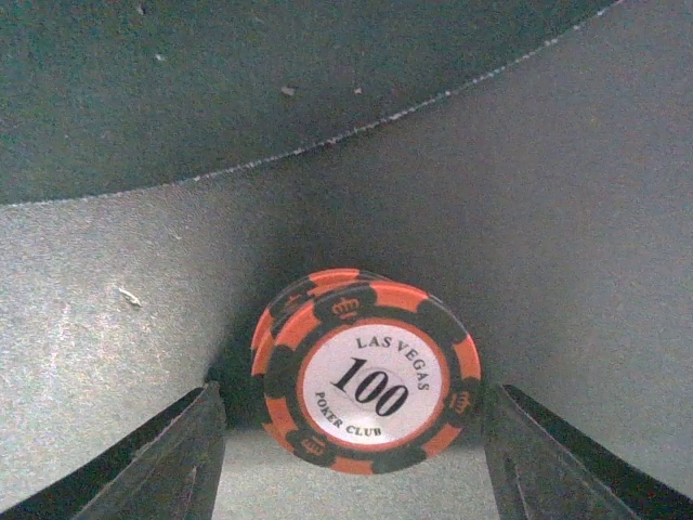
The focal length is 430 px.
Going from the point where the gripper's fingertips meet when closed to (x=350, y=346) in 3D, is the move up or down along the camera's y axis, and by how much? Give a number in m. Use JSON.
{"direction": "up", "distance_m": 0.018}

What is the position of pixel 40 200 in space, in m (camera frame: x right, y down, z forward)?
(-0.057, -0.011, 0.079)

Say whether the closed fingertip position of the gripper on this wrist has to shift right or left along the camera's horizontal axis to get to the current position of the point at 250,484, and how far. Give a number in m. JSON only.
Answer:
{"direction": "left", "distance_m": 0.025}

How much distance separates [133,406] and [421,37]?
98 mm

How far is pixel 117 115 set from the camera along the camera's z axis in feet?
0.250

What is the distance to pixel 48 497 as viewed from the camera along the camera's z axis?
5.3cm

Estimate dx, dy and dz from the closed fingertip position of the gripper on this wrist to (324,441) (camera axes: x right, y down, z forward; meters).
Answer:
(-0.006, 0.002, -0.014)

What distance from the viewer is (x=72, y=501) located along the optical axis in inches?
2.04

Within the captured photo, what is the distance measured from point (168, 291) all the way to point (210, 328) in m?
0.012

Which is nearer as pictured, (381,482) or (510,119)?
(510,119)

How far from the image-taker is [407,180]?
8.4cm

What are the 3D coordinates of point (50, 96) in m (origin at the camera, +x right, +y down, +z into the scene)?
(-0.052, -0.029, 0.075)

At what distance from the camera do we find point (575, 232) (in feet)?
0.293

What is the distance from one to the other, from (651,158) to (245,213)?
0.083 meters

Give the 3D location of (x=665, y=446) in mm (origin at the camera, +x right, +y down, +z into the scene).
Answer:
(82, 47, 106)

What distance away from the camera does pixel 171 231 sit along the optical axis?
0.085 metres

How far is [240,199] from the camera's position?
0.084 metres

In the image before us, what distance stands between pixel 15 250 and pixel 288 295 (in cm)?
5.5

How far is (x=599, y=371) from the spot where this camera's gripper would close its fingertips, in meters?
0.058

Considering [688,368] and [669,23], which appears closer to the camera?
[669,23]

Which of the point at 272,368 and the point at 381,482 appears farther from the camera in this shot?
the point at 381,482

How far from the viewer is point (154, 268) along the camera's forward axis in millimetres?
87

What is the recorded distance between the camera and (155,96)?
7.6 cm

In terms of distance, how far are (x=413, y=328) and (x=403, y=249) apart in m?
0.019

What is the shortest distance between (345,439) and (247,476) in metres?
0.036
